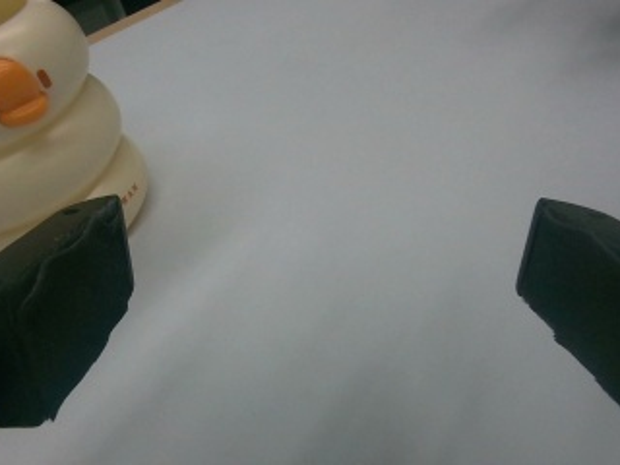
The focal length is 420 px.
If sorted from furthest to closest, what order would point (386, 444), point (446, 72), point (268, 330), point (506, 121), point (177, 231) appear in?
point (446, 72)
point (506, 121)
point (177, 231)
point (268, 330)
point (386, 444)

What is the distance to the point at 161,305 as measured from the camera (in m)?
0.172

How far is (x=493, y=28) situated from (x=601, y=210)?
19.8 cm

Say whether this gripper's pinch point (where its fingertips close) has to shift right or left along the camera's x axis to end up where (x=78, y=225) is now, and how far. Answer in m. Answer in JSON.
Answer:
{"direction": "left", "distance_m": 0.048}

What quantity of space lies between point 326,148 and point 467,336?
0.426 ft

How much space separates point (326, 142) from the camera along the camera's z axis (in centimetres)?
24.1

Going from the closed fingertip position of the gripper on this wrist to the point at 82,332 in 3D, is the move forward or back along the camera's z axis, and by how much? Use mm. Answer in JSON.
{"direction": "back", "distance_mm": 39}

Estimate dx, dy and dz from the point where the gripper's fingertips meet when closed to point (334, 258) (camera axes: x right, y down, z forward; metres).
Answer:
(0.004, 0.009, 0.068)

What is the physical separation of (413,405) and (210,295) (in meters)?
0.089

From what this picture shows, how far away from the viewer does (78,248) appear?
0.073m

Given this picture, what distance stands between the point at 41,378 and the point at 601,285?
9.3 cm

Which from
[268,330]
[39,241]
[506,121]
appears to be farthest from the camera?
[506,121]

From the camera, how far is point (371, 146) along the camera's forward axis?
0.764 ft

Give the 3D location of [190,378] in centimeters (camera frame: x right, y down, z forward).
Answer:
(-4.3, 5.2, 14.8)

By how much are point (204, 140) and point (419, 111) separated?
0.131 metres

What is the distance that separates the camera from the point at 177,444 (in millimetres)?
133

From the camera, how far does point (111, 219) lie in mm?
83

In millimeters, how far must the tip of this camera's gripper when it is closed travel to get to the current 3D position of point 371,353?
56

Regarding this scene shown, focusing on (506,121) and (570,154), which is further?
(506,121)

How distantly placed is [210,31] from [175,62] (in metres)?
0.064

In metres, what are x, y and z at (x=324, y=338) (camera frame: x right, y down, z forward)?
(0.005, 0.039, 0.154)

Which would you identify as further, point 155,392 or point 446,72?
point 446,72

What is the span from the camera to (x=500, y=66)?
0.908ft

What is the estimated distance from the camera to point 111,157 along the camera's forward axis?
0.185 metres

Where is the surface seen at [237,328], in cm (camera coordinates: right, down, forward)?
(-2.8, 3.7, 16.1)

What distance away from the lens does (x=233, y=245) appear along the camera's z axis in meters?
0.192

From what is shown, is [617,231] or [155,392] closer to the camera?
[617,231]
